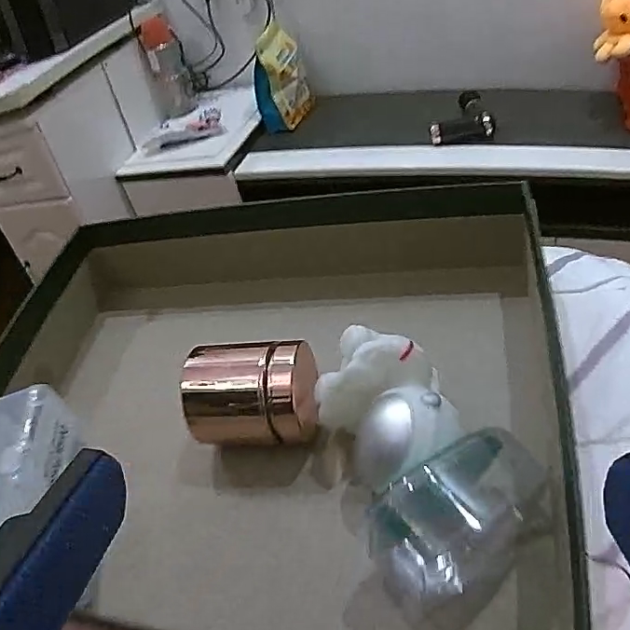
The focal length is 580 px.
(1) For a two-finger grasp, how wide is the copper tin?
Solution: Approx. 58 millimetres
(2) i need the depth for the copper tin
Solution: Approx. 236 millimetres
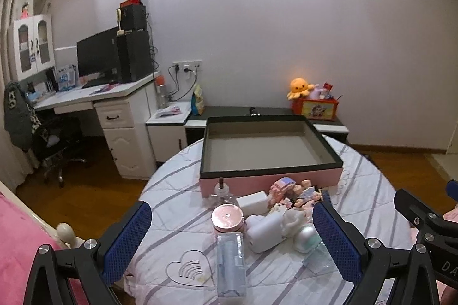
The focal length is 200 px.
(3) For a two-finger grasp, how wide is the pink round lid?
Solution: Approx. 45 millimetres
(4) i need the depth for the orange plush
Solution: Approx. 1295 millimetres
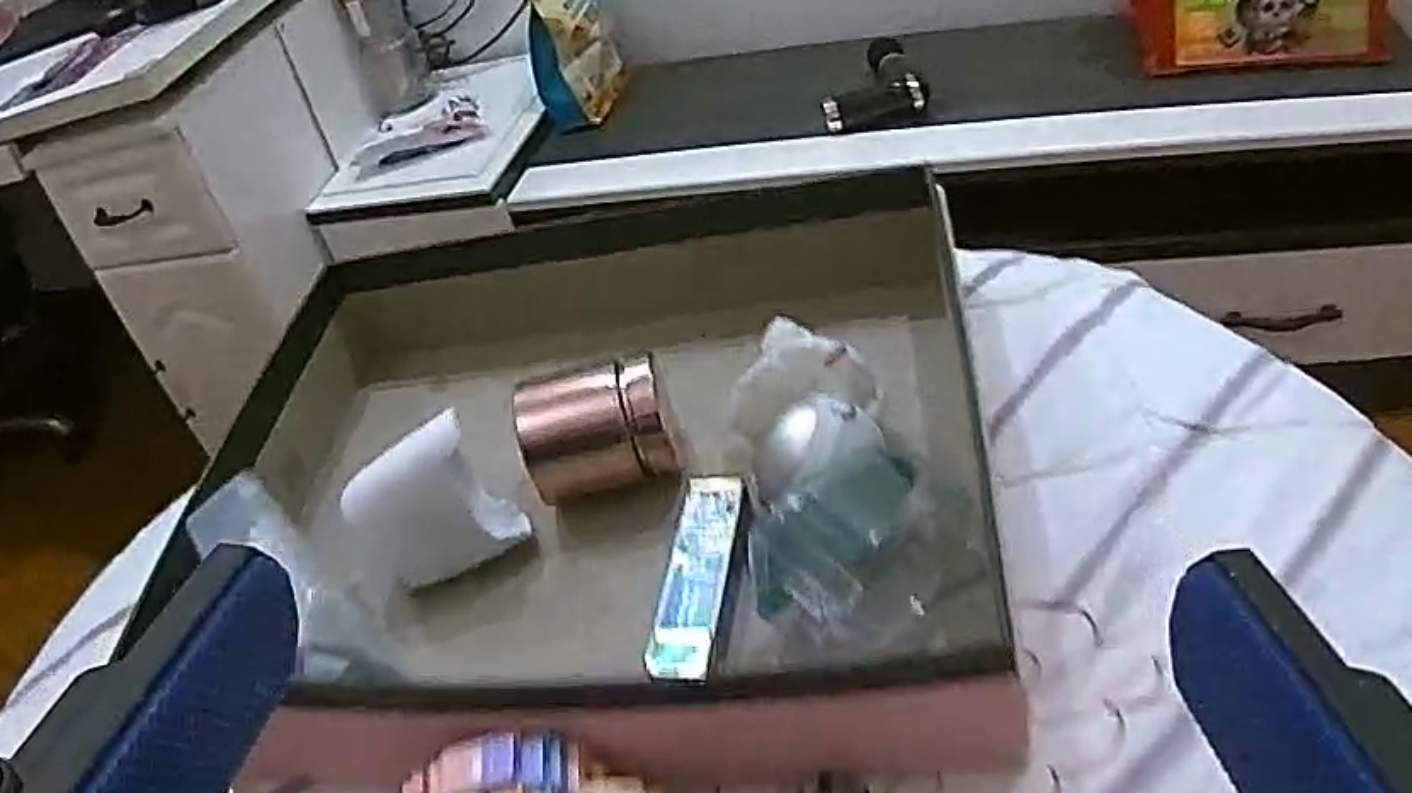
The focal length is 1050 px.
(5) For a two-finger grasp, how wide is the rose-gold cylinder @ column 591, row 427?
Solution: Approx. 52 millimetres
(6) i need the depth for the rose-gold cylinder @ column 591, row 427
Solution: Approx. 357 millimetres
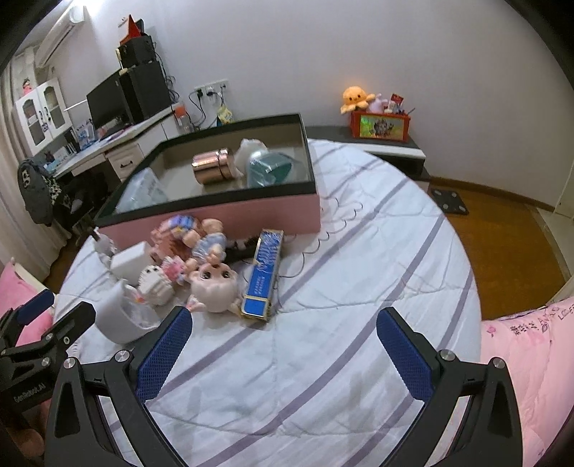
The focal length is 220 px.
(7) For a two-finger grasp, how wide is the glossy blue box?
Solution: Approx. 19 millimetres
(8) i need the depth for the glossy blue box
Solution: Approx. 182 millimetres
